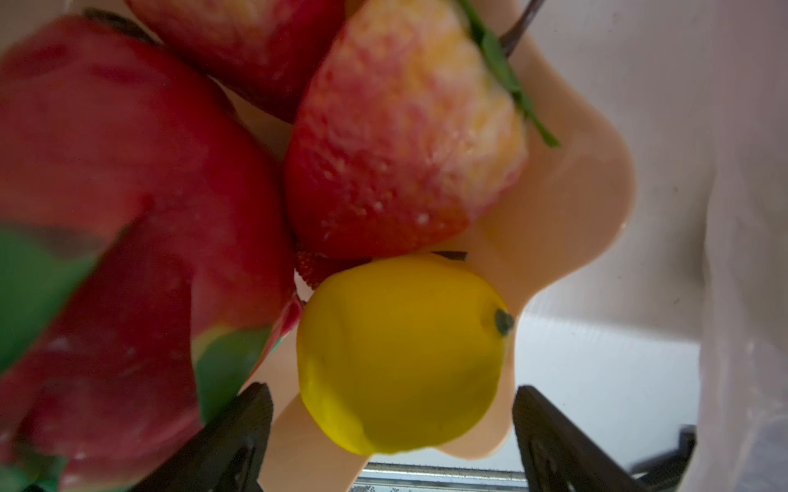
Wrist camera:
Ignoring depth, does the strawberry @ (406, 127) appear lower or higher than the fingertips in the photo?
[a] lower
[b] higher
[b] higher

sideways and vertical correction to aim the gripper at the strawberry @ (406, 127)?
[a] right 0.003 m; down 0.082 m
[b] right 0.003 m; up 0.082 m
[b] right 0.003 m; up 0.082 m

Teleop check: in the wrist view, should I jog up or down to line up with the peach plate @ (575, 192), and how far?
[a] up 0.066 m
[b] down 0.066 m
[a] up 0.066 m

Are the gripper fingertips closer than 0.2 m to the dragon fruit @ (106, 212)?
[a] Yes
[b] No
[a] Yes

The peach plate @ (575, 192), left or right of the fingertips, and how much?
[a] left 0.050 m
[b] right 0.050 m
[b] right 0.050 m

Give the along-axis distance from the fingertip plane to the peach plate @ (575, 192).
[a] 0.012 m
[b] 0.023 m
[a] 0.012 m

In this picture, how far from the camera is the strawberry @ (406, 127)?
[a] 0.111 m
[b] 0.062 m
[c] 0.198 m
[b] 0.062 m

